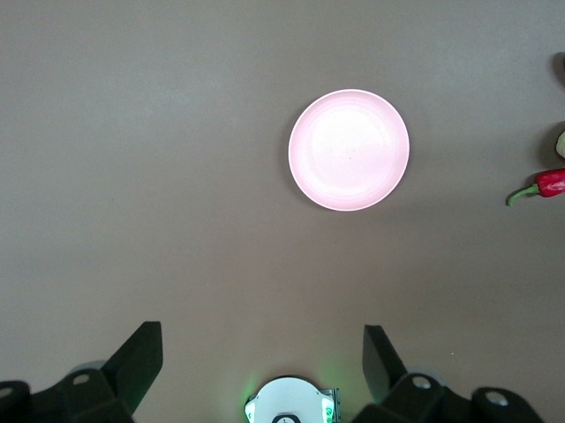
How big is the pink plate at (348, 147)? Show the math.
Actual size: about 19.9 cm
Edges: (349, 89), (349, 210)
Size in the image = 210 - 89 = 121 px
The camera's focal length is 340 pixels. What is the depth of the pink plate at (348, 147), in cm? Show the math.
Distance from the camera = focal length * actual size / size in the image = 340 * 19.9 / 121 = 55.9 cm
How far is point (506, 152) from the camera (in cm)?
58.4
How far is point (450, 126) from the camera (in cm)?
57.3
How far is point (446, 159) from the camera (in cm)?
58.9
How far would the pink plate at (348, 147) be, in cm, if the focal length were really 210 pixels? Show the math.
Distance from the camera = focal length * actual size / size in the image = 210 * 19.9 / 121 = 34.5 cm
